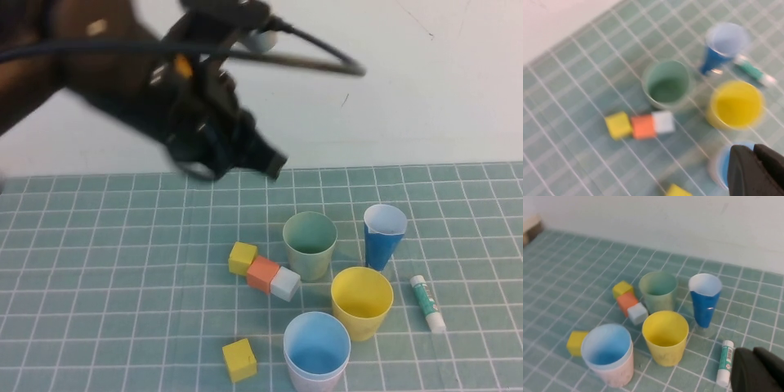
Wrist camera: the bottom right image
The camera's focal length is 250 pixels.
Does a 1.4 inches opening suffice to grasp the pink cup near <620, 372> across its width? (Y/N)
N

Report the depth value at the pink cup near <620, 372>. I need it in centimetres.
38.8

